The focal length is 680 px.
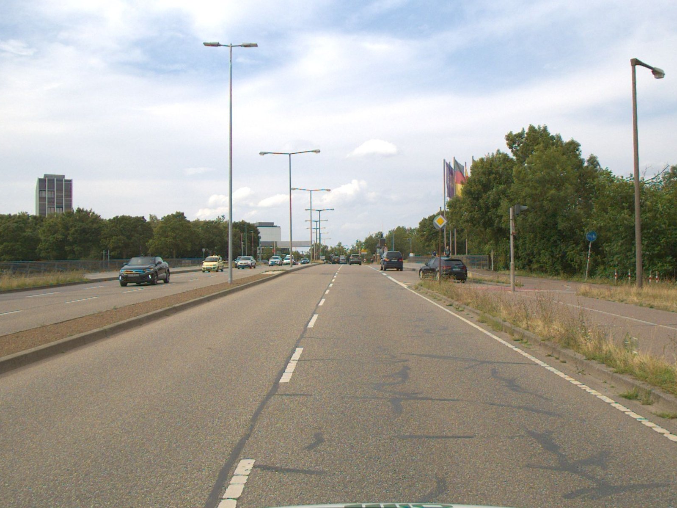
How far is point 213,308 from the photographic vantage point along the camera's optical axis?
18.8m

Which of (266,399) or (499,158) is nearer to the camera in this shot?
(266,399)

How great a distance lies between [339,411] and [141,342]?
6033 mm

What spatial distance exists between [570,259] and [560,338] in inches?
1390

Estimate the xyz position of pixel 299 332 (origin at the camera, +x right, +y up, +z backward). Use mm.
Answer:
(-747, -1458, -13275)

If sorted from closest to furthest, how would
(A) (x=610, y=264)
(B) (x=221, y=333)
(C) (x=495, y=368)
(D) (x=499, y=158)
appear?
1. (C) (x=495, y=368)
2. (B) (x=221, y=333)
3. (A) (x=610, y=264)
4. (D) (x=499, y=158)

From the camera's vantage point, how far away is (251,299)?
22474 mm

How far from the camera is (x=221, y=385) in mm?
8093

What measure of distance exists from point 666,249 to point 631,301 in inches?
878

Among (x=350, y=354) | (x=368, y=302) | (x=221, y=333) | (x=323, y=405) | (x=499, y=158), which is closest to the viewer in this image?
(x=323, y=405)

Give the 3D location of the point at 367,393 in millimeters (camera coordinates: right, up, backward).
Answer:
(320, -1495, -7674)

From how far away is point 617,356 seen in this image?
8.87 meters

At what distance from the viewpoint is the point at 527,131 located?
49049mm

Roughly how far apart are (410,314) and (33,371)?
10.0 meters

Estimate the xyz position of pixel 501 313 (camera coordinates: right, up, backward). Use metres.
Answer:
(3.65, -1.26, -15.16)

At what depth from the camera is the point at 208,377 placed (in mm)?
8597

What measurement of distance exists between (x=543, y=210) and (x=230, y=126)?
22396 millimetres

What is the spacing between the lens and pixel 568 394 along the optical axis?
7638 millimetres

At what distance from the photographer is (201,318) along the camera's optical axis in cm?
1608

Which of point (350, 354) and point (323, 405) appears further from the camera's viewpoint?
point (350, 354)

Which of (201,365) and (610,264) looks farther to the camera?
(610,264)

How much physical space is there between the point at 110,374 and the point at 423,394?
401 centimetres

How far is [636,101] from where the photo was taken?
919 inches
